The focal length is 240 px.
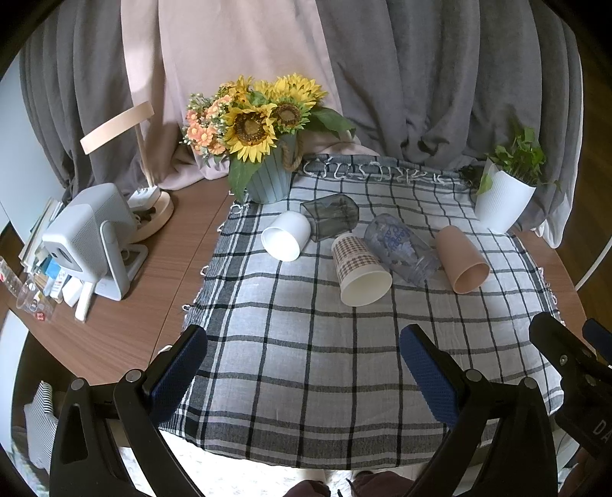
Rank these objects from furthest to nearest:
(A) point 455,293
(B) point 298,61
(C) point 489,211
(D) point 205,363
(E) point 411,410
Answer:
(C) point 489,211, (B) point 298,61, (A) point 455,293, (D) point 205,363, (E) point 411,410

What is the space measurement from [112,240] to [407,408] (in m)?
0.504

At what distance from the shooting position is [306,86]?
35.1 cm

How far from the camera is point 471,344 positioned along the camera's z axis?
26.8 cm

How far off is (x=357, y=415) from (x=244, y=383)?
0.145 m

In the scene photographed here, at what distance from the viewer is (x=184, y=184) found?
0.600 metres

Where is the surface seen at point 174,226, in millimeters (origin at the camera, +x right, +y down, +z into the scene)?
(-300, -78, 485)

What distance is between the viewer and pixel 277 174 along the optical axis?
1.480ft

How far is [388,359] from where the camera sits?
0.274 metres

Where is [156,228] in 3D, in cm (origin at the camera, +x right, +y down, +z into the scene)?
(-34.0, -7.3, 46.7)

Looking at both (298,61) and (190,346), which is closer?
(190,346)

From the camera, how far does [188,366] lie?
3.23 inches

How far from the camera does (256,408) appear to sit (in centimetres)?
23.9

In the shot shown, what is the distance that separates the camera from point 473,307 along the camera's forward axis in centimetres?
30.9

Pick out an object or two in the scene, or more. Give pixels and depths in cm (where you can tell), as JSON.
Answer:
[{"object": "plaid paper cup", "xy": [359, 270], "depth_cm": 29.1}, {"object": "white plant pot", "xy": [502, 199]}, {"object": "checked cloth", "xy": [306, 344], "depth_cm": 29.6}, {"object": "dark glass tumbler", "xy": [330, 216]}, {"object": "wooden table", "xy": [126, 329], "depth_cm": 31.1}, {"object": "wooden lamp", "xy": [164, 211], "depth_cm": 47.8}]

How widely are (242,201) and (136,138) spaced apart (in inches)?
14.00

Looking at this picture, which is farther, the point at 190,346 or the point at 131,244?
the point at 131,244

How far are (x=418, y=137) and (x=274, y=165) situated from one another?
1.207 ft
